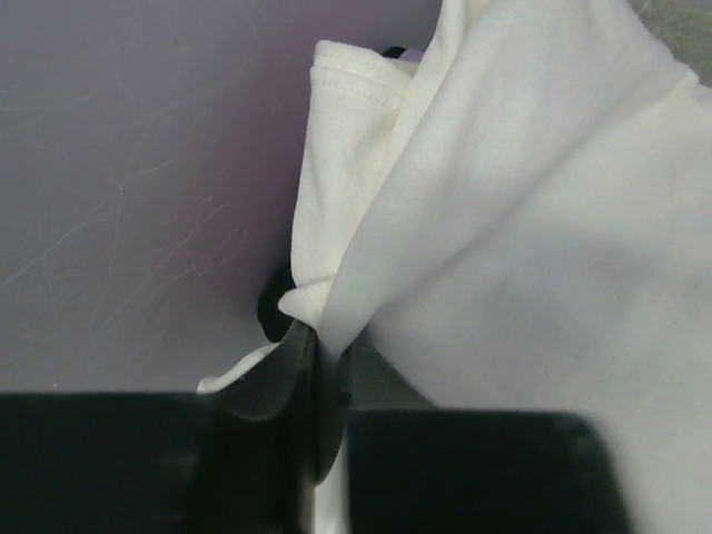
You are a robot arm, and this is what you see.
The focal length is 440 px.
(1) what is distance of the spot at 204,115 to the camera
Measure in inches.
Solution: 5.8 inches
(2) How far does the spot at 145,353 lie from the point of view of this shot? Measure in inches.
Solution: 7.3 inches
(3) Measure the straight-line distance from the spot at 204,115 to the spot at 39,126. Measure in inches.
Solution: 2.1 inches
(4) Is the spot at 368,305 less than 6 inches from the camera? (Y/N)
Solution: Y
(5) i need the depth for the spot at 368,29
Measure in inches.
Solution: 8.2 inches
(6) Which of the spot at 39,126 and the spot at 287,198 is at the front, depth-wise?
Solution: the spot at 39,126
